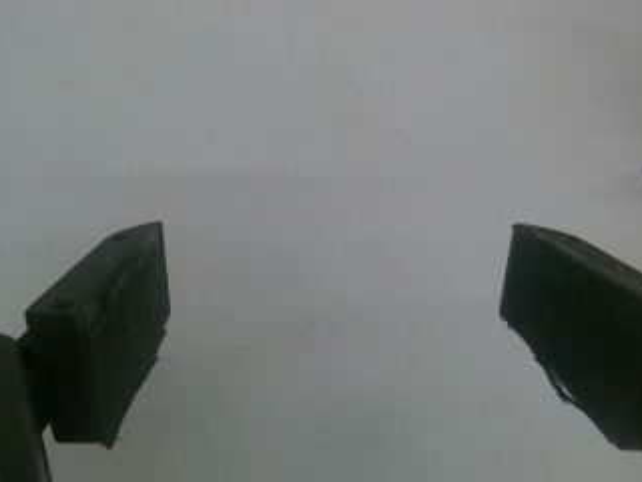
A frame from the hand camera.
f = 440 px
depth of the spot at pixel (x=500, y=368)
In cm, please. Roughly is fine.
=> ~15 centimetres
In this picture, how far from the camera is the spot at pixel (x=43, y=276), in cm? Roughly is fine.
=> ~13 centimetres
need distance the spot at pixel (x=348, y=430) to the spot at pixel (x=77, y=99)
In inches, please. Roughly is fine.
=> ~7 inches
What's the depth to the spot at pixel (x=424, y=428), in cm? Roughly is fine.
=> ~13 centimetres
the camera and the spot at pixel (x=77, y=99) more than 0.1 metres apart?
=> yes
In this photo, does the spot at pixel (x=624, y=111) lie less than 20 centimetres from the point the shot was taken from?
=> no
